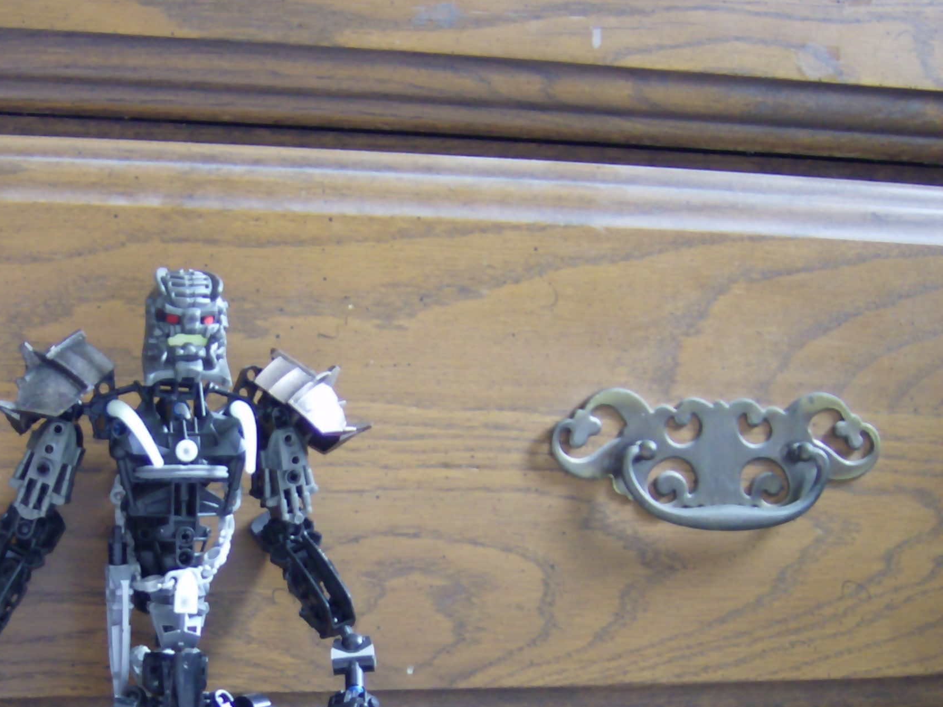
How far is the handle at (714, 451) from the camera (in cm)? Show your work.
Endpoints: (551, 453), (877, 459)
Physical span ≈ 14.2 cm
Apparent span = √((877 − 551)² + (459 − 453)²) = 326 px
Focal length ≈ 1910 px
Distance = focal length × physical span / apparent span = 1910 × 14.2 / 326 = 83.2 cm
